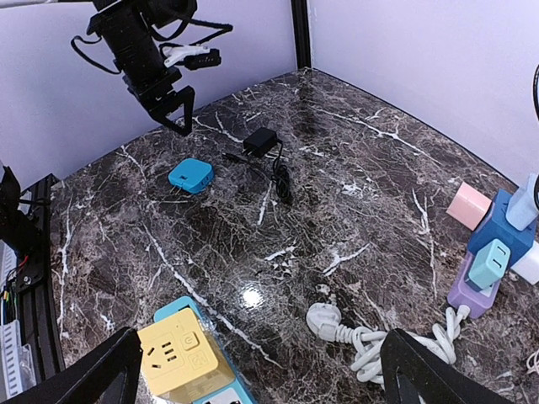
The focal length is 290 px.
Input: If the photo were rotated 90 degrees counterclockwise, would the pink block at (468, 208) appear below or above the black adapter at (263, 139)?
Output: above
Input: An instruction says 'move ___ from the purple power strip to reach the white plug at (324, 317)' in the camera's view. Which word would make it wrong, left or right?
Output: right
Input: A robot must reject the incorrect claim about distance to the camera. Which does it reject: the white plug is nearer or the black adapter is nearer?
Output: the black adapter is nearer
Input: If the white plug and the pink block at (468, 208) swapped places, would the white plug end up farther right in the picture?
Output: yes
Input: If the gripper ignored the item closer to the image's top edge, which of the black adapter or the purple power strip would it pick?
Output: the purple power strip
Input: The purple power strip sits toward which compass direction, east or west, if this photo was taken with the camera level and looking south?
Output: west
